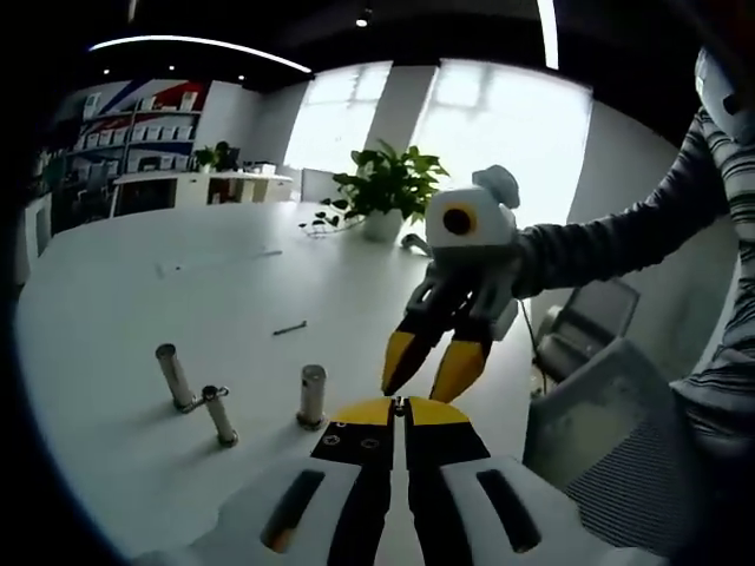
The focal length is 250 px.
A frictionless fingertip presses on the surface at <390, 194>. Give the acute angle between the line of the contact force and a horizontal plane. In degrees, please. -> 27°
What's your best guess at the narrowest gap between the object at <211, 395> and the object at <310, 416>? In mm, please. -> 57 mm
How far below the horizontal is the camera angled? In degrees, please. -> 23°
